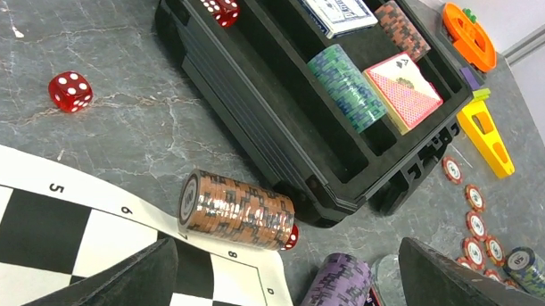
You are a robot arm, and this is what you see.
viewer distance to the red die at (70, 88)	22.3 centimetres
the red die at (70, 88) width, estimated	2.2 centimetres
